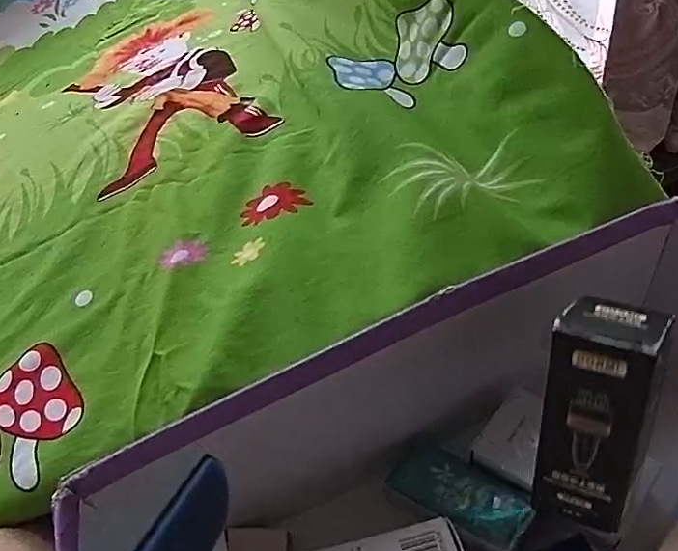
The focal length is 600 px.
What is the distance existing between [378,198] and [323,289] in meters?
0.057

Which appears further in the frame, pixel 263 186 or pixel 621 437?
pixel 263 186

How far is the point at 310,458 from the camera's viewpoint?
0.849 feet

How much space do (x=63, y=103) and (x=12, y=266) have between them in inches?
7.61

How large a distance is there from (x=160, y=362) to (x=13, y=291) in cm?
12.4

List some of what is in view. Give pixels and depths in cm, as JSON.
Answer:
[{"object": "tall black carton", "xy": [604, 404], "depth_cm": 19.4}, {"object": "teal packet", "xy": [459, 491], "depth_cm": 25.6}]

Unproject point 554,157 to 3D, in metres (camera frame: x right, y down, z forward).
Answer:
(0.101, -0.057, 0.266)

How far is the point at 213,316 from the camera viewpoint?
0.819 feet

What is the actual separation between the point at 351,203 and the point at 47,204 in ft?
0.664

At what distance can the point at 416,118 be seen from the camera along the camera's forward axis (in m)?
0.313

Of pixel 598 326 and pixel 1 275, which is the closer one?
pixel 598 326

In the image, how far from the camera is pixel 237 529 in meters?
0.276

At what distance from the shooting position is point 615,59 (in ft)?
2.778

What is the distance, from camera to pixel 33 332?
27.1 cm

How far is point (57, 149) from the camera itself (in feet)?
1.277

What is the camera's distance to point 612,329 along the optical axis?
0.620ft

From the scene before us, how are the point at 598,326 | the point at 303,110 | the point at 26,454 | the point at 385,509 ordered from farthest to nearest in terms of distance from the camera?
the point at 303,110 > the point at 385,509 > the point at 26,454 > the point at 598,326

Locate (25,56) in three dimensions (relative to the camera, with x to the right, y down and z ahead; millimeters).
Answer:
(-352, -233, 553)
